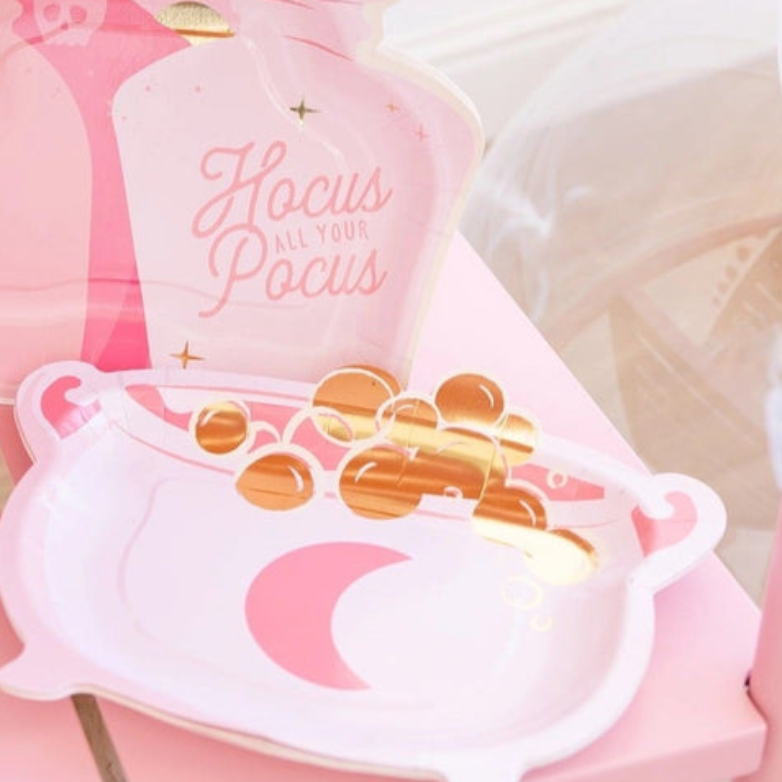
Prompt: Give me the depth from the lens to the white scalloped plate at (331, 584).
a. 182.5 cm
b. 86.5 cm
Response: b.

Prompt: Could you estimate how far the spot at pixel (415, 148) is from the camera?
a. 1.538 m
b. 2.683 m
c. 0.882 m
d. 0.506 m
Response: c.

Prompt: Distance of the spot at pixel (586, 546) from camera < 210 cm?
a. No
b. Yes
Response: b.

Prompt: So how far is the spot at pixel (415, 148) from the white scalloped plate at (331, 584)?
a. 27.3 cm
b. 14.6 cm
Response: b.

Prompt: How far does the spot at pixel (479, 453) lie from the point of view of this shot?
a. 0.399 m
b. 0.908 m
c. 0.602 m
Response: b.

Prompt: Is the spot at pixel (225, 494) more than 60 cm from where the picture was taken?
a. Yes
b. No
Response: a.

